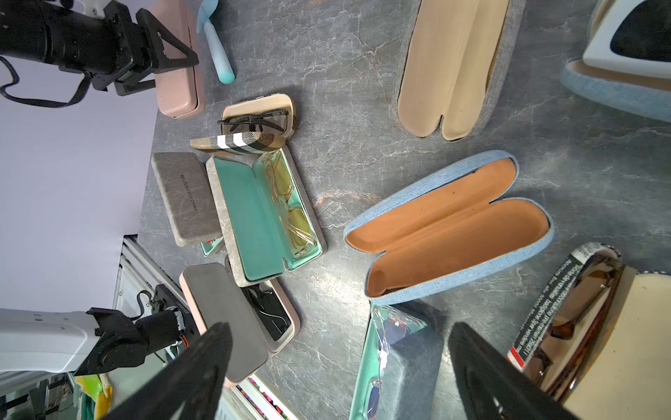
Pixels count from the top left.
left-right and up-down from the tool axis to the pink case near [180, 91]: 23 centimetres to the left; 7 centimetres up
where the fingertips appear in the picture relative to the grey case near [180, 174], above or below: below
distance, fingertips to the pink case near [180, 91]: 38 centimetres
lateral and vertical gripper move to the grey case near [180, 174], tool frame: 26 centimetres to the left; 4 centimetres down
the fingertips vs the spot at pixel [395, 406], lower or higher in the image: higher
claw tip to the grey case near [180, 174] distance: 39 centimetres
